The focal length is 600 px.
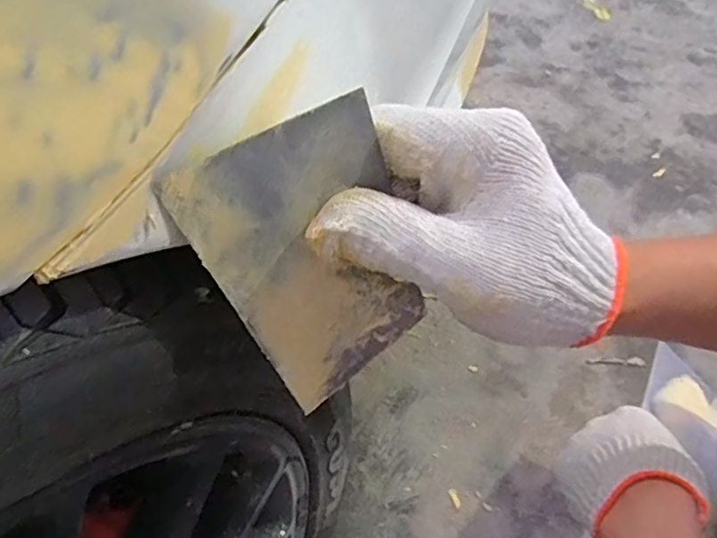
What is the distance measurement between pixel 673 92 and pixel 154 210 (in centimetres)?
138.4

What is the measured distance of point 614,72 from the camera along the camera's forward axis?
4.424 ft

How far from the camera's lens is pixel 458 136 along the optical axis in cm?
21.7

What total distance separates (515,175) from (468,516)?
60.6 centimetres

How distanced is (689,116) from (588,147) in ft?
0.89

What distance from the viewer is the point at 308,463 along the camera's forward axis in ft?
1.36

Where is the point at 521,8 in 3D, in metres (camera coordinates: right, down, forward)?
(0.414, -0.662, 1.535)

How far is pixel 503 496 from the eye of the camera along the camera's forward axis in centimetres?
73.5

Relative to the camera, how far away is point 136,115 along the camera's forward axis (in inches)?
6.30

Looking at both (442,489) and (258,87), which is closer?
(258,87)

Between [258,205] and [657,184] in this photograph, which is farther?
[657,184]

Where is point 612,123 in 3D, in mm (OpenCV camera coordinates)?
(517, -296, 1229)

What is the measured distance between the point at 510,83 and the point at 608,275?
1151 mm

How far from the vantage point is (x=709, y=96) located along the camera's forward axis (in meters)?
1.29

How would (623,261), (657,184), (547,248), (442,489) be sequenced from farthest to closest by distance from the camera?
(657,184)
(442,489)
(623,261)
(547,248)

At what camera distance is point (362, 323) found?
0.873 feet

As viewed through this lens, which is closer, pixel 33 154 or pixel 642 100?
pixel 33 154

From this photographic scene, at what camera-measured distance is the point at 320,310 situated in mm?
244

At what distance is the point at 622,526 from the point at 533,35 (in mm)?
1335

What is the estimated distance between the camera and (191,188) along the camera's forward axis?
0.591 ft

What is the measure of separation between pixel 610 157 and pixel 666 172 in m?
0.10

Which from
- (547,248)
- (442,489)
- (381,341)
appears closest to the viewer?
(547,248)

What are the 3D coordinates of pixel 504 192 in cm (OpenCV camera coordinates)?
(5.3, -2.7, 21.8)
